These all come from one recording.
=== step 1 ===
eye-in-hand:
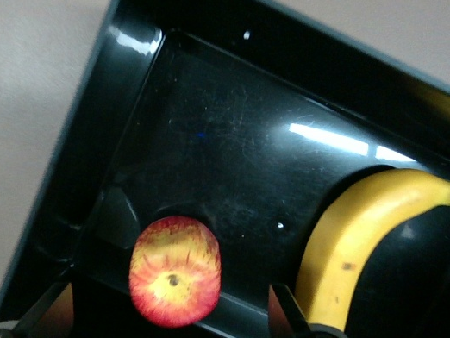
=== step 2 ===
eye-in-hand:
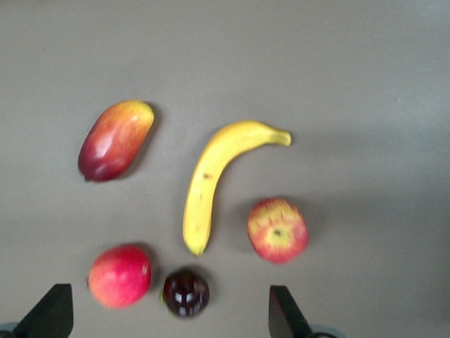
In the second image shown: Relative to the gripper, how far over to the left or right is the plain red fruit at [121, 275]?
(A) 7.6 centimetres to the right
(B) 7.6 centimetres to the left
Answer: (B) 7.6 centimetres to the left
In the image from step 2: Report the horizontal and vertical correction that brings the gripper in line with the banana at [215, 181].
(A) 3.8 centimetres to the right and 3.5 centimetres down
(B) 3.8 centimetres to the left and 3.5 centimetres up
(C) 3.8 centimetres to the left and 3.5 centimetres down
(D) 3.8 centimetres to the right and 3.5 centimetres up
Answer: (D) 3.8 centimetres to the right and 3.5 centimetres up
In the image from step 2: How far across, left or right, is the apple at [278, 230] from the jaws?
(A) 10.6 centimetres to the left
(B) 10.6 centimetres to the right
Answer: (B) 10.6 centimetres to the right
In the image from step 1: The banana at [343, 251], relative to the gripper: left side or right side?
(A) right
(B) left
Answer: (A) right
